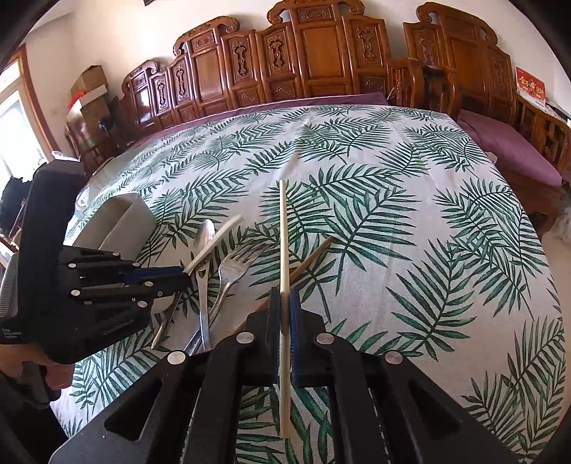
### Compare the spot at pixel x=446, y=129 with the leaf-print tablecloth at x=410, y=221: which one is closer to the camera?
the leaf-print tablecloth at x=410, y=221

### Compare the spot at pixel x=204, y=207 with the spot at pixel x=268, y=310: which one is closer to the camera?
the spot at pixel x=268, y=310

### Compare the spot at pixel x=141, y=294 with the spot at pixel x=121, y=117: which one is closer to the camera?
the spot at pixel x=141, y=294

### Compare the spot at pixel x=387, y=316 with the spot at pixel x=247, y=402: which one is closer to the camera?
the spot at pixel x=247, y=402

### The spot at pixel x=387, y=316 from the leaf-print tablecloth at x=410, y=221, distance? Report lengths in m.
0.104 m

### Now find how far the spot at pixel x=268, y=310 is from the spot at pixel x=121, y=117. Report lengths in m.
2.262 m

